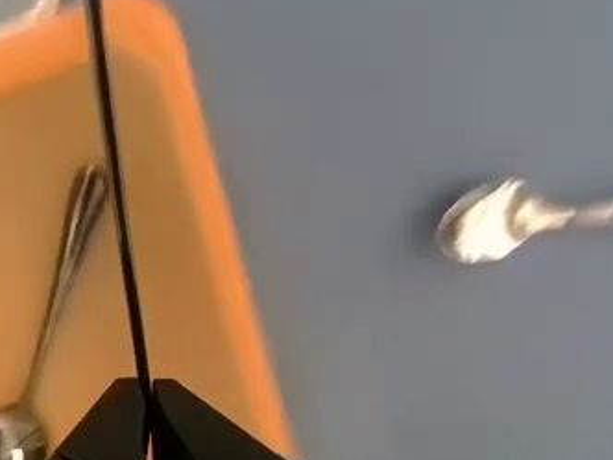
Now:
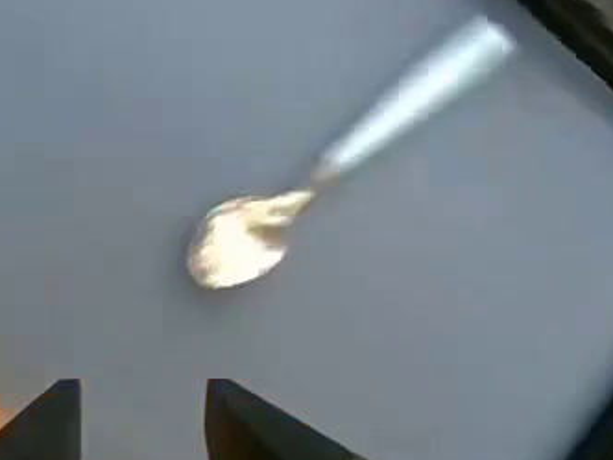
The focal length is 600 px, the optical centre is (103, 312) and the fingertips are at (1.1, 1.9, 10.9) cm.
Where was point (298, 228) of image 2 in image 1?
[538, 238]
